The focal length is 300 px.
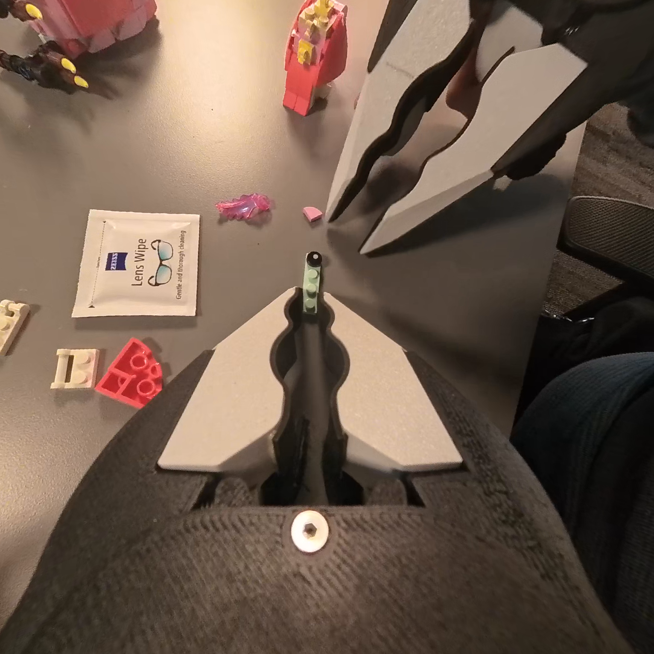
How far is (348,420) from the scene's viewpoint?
74mm

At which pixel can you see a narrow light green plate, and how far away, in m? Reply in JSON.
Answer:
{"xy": [311, 282], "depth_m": 0.153}

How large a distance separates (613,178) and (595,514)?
1.66m

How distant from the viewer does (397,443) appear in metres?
0.07

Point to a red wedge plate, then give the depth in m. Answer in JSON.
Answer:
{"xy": [131, 378], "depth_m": 0.121}

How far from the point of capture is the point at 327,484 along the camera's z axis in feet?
0.44

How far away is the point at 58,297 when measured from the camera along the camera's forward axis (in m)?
0.13

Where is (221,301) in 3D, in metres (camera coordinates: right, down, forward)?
(-0.051, -0.012, 0.145)

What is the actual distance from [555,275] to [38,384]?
134.0 cm

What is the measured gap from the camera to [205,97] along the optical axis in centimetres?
17.4

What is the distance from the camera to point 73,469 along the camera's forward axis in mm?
114

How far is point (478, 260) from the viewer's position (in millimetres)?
184

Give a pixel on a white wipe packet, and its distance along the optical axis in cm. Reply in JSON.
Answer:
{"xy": [136, 263], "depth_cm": 13.9}

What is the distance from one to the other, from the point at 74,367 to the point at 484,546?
14.9cm

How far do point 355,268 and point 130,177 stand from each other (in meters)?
0.12

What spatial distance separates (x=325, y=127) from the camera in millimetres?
187

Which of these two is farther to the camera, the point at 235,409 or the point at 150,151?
the point at 150,151

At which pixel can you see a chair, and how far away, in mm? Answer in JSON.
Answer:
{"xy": [617, 237], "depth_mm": 316}

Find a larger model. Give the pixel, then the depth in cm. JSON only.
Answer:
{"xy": [90, 6], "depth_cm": 14.6}

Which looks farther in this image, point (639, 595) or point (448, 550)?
point (639, 595)

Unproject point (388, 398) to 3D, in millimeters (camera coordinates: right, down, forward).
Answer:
(16, 19, 80)

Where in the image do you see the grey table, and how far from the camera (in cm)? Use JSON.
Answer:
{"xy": [148, 140], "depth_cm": 15.9}

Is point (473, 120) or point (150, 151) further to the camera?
point (150, 151)
